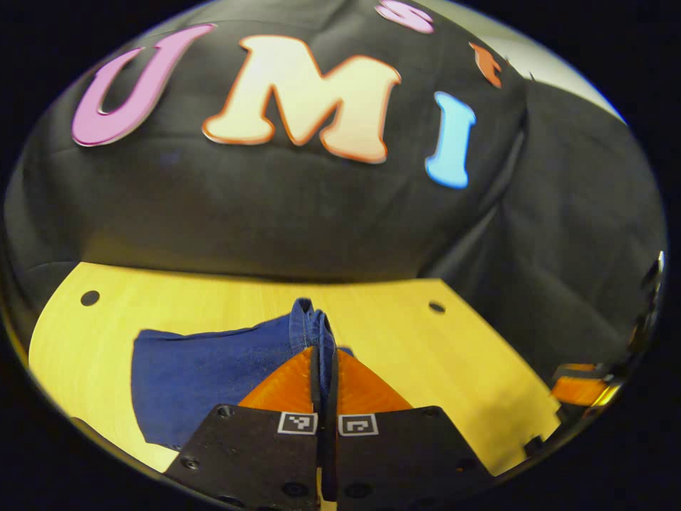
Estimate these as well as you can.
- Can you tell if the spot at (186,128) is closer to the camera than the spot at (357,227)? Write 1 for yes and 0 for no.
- 1
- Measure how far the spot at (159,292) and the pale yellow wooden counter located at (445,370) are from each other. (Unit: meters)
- 0.577 m.
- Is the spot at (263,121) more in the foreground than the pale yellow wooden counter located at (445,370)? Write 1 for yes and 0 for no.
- 1
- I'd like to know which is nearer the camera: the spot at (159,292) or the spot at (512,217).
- The spot at (159,292).
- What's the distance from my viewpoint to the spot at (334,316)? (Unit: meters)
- 0.426 m.
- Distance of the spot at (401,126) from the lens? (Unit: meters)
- 0.342 m.
